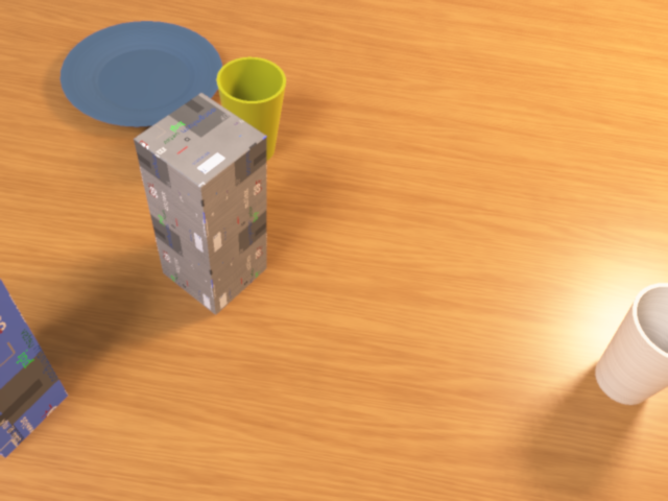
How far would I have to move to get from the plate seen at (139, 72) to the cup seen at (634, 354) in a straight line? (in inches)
24.3 inches
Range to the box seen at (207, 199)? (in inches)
20.0 inches
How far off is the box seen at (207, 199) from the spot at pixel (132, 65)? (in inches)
15.5 inches
